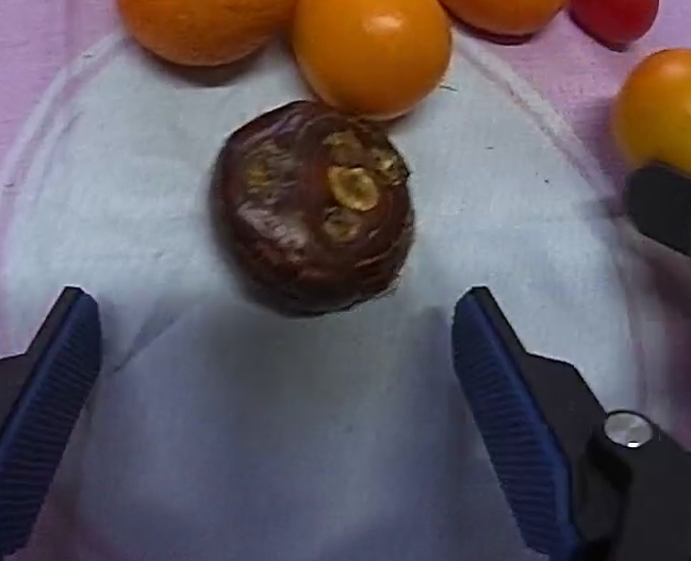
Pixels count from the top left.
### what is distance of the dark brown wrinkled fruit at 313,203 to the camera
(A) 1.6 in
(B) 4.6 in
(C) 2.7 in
(B)

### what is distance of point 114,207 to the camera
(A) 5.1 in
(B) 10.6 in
(A)

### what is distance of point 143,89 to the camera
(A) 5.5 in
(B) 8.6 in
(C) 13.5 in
(A)

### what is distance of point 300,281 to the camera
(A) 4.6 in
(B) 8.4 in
(A)

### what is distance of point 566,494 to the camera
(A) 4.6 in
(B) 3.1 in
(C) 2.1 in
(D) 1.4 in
(B)

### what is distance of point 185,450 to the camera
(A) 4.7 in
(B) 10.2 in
(A)

